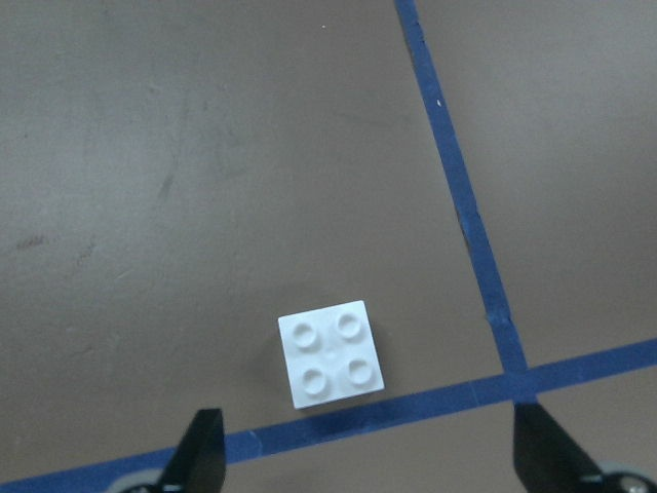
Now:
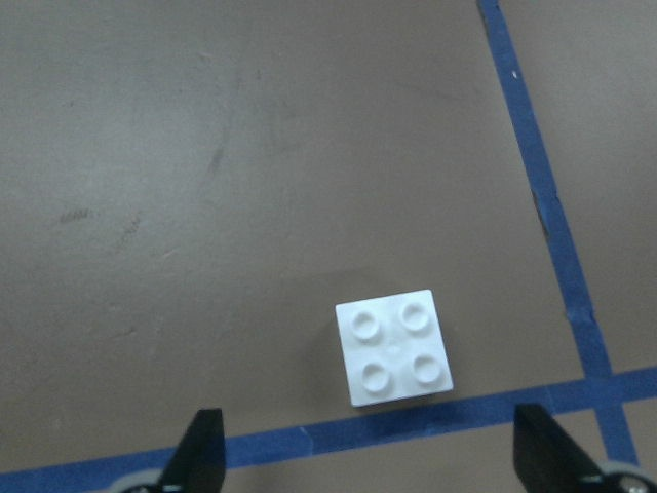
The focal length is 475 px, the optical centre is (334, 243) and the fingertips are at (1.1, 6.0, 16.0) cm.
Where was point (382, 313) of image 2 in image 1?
[319, 324]
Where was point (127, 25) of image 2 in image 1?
[78, 59]
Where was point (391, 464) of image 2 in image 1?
[333, 460]
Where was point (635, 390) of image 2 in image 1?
[548, 382]
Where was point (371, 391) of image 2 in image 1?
[311, 394]
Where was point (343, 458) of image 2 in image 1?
[290, 457]
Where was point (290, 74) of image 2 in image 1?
[234, 105]
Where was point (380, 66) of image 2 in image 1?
[317, 96]
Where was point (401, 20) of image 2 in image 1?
[336, 53]
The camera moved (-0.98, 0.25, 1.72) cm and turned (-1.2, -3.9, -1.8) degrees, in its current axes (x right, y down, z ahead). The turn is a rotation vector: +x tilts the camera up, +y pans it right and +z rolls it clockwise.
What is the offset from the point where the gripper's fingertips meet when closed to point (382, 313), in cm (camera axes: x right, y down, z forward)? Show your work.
Match in image 1: (319, 324)
Lens distortion: small
Corrected for the turn = (319, 324) rotated by (1.2, 3.9, 1.8) degrees = (349, 314)
Shift in x = 349 − 382 = -33 px
Pixels from centre = 349 − 334 = 15 px
Depth = (focal length × move right − pixels from centre × move ahead) ÷ shift = (475 × (-0.98) − 15 × 1.72) ÷ (-33) = (-465.5 − 25.8) ÷ (-33) = -491.3 ÷ (-33) = 14.9 cm
Right of the camera = (x − centre x) × depth ÷ focal length = (382 − 334) × 14.9 ÷ 475 = 1.5 cm
Down from the camera = (y − centre y) × depth ÷ focal length = (313 − 243) × 14.9 ÷ 475 = 2.2 cm
From the fingertips = (right, down, depth) − fingertips = (1.5, 2.2, 14.9) − (1.1, 6.0, 16.0) = (0.4, -3.8, -1.1) cm
Between the fingers? no
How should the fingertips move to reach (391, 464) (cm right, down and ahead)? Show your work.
Match in image 1: (333, 460)
Lens distortion: small
Corrected for the turn = (333, 460) rotated by (1.2, 3.9, 1.8) degrees = (359, 449)
Shift in x = 359 − 391 = -32 px
Pixels from centre = 359 − 334 = 25 px
Depth = (focal length × move right − pixels from centre × move ahead) ÷ shift = (475 × (-0.98) − 25 × 1.72) ÷ (-32) = (-465.5 − 43) ÷ (-32) = -508.5 ÷ (-32) = 15.9 cm
Right of the camera = (x − centre x) × depth ÷ focal length = (391 − 334) × 15.9 ÷ 475 = 1.9 cm
Down from the camera = (y − centre y) × depth ÷ focal length = (464 − 243) × 15.9 ÷ 475 = 7.4 cm
From the fingertips = (right, down, depth) − fingertips = (1.9, 7.4, 15.9) − (1.1, 6.0, 16.0) = (0.8, 1.4, -0.1) cm
Between the fingers? maybe
